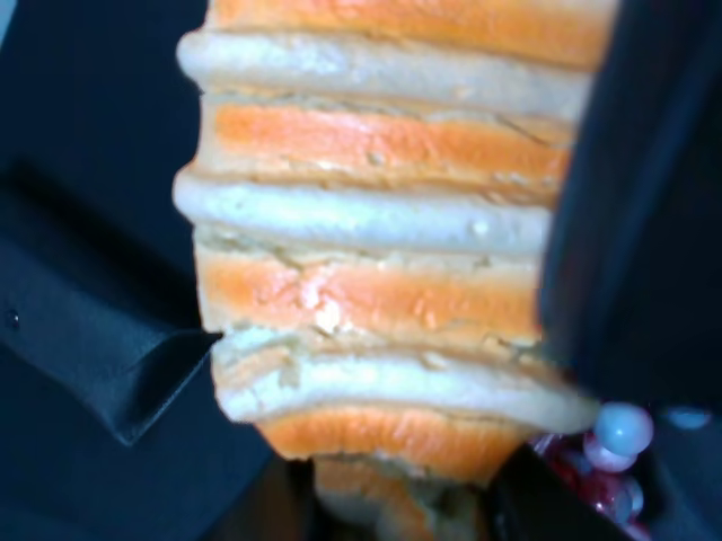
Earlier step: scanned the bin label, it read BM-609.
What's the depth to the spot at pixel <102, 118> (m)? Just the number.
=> 0.392
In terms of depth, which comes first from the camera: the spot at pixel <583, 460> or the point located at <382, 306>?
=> point located at <382, 306>
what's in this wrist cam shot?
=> A close-up of a ridged object with alternating orange and whitish bands, with dark gripper-like parts around it and some shiny beads at the lower right.
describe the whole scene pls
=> A ridged, banded object fills the middle of the view and runs off the top edge, against a very dark background. Dark parts, possibly the gripper's, show at the left and right. A few small glossy round beads sit near the lower right corner.
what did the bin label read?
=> BM-609
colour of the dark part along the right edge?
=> black or very dark navy
